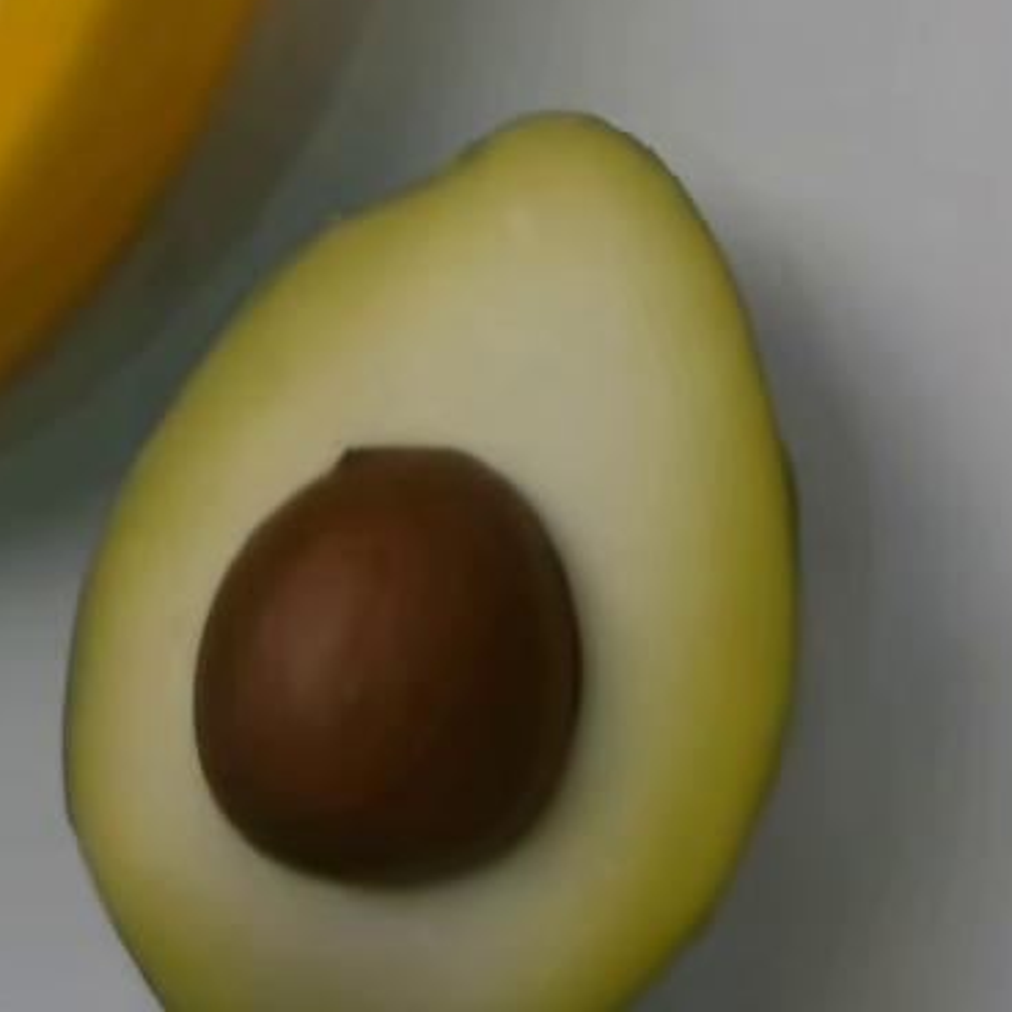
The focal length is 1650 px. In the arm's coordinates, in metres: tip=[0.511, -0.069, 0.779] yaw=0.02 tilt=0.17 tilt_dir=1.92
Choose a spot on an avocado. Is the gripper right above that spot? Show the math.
Avocado: pixel (441, 617)
Spot straight below the gripper: (489, 739)
Gap right in the image ≈ -0.004 m
Gap up in the image ≈ 0.009 m
Image right, in the arm's axes = (cos(yaw), sin(yaw)) = (cos(0.02), sin(0.02)) = (1.000, 0.020)
Image up, in the arm's axes = (-sin(yaw), cos(yaw)) = (-0.020, 1.000)
Move = gap right * image right + gap up * image up = -0.004 * (1.000, 0.020) + 0.009 * (-0.020, 1.000) = (-0.004, 0.009) m
New position = tip + move = (0.511, -0.069) + (-0.004, 0.009) = (0.507, -0.060) m
Length of the move = sqrt((-0.004)^2 + 0.009^2) = 0.010 m
Lined up (within 0.02 m)? 0.010 < 0.02, so yes
